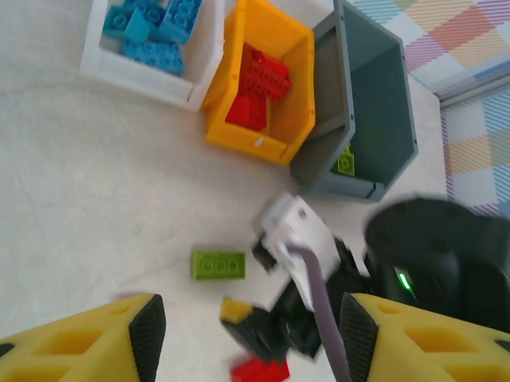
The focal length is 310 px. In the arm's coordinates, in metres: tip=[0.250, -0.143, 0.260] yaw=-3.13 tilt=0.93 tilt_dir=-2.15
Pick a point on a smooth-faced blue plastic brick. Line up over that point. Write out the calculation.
Smooth-faced blue plastic brick: pixel (178, 24)
Going straight down, the gripper lands at: (91, 289)
Error right in the image: about 0.041 m
Error up in the image: about 0.271 m
Image right, in the arm's axes = (cos(yaw), sin(yaw)) = (cos(-3.13), sin(-3.13)) = (-1.000, -0.012)
Image up, in the arm's axes = (-sin(yaw), cos(yaw)) = (0.012, -1.000)
Move = error right * image right + error up * image up = 0.041 * (-1.000, -0.012) + 0.271 * (0.012, -1.000) = (-0.038, -0.271) m
New position = tip + move = (0.250, -0.143) + (-0.038, -0.271) = (0.212, -0.414) m
Length of the move = sqrt((-0.038)^2 + (-0.271)^2) = 0.274 m
Lined up before moving (within 0.02 m)? 0.274 >= 0.02, so no
